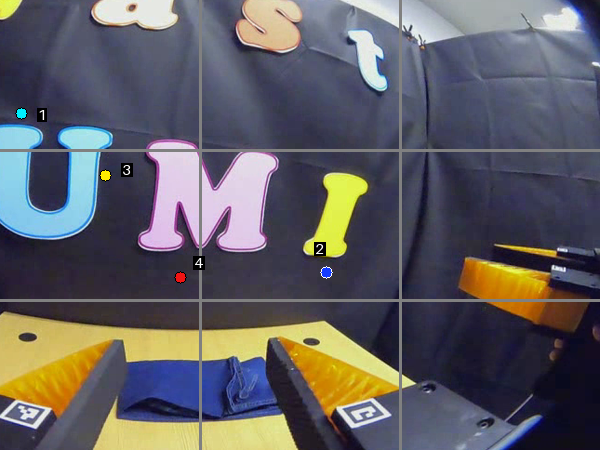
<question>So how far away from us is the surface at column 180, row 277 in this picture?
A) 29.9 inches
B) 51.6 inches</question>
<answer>A</answer>
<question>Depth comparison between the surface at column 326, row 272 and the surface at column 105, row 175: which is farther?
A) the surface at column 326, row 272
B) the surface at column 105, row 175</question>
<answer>A</answer>
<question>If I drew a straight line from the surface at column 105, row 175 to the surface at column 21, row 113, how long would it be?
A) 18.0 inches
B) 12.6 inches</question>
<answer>B</answer>
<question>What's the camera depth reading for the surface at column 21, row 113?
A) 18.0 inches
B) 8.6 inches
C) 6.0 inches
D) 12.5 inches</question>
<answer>A</answer>
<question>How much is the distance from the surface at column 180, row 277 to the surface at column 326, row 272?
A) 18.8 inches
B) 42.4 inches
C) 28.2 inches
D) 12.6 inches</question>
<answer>A</answer>
